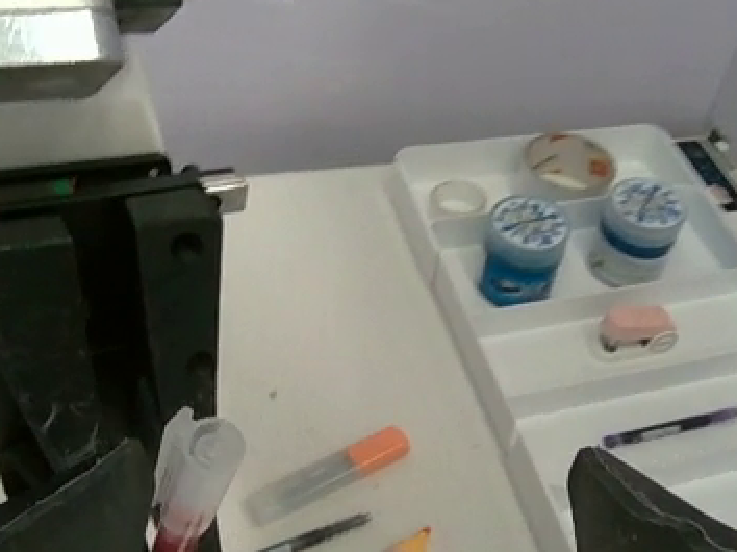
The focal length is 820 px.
Prompt: What is the distance between the camera and the point at <359, 180>? Answer in a sentence.
Response: The z-distance from the camera to the point at <359, 180> is 77.5 cm.

Prompt: How far into the scene is the point at <706, 296>, counting from the camera? Answer in a sentence.
Response: The range from the camera to the point at <706, 296> is 68.9 cm.

Prompt: Which is the more distant of the point at <209, 538> and the point at <419, 467>? Answer in a sentence.
Response: Of the point at <209, 538> and the point at <419, 467>, the one sitting further away is the point at <419, 467>.

Prompt: What distance is the point at <558, 394> from the camera at? Tell me briefly.
Response: The depth of the point at <558, 394> is 58.8 cm.

Prompt: Between the point at <573, 482> and the point at <202, 242>, which is nearer the lens? Answer in a sentence.
Response: Between the point at <202, 242> and the point at <573, 482>, the lens is nearest to the point at <573, 482>.

